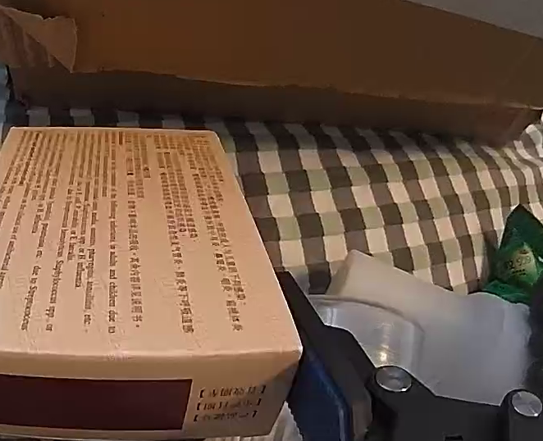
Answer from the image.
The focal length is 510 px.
What's the depth of the point at (263, 300) in this frame?

3.9 inches

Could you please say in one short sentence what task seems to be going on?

A gripper seems to be reaching in to handle items on a checked cloth.

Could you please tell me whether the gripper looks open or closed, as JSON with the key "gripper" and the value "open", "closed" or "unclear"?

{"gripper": "open"}

How far back from the lens is the point at (538, 43)?

7.0 inches

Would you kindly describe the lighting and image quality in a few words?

Warm, dim indoor light; slightly soft image

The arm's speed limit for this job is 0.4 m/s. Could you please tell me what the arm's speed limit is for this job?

0.4 m/s

